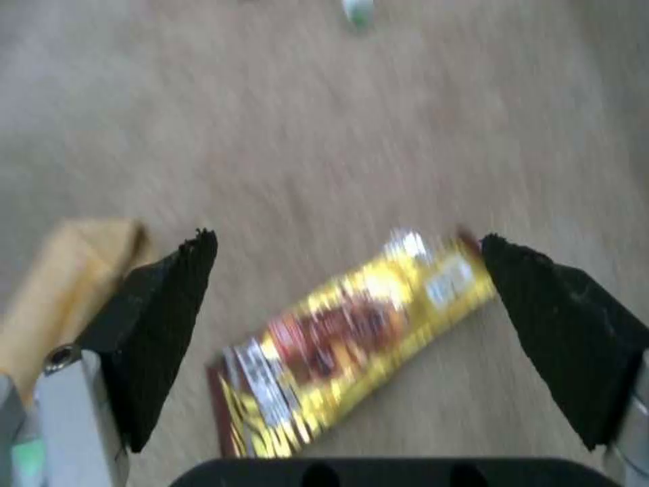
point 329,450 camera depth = 22 cm
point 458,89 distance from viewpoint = 32 cm
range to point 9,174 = 39 cm
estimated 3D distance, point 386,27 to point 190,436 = 36 cm
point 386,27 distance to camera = 37 cm
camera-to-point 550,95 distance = 30 cm
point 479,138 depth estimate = 29 cm
